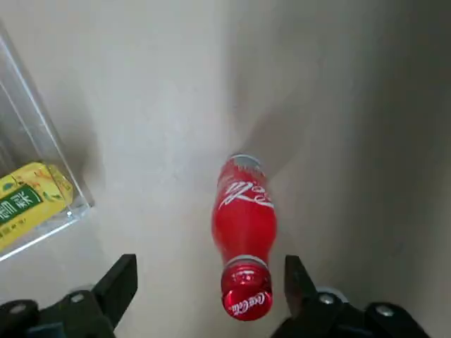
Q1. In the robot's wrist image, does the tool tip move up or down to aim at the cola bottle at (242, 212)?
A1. up

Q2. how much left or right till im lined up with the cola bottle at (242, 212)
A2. right by 1.9 centimetres

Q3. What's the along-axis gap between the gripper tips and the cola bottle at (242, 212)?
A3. 4.4 centimetres

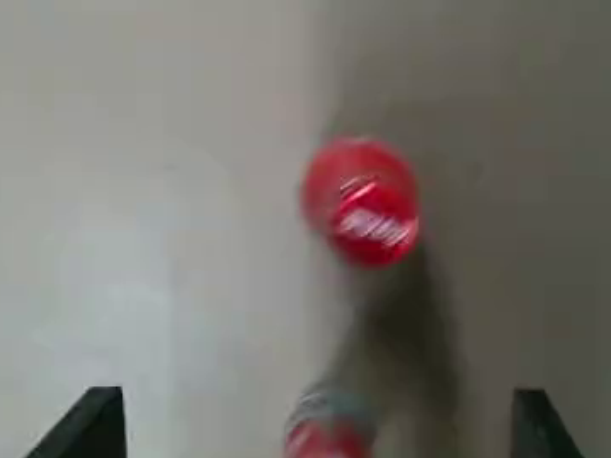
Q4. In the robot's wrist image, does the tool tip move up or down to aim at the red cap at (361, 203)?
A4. up

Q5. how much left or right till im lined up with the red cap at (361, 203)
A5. right by 0.9 centimetres

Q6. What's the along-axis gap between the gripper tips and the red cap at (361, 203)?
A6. 6.2 centimetres

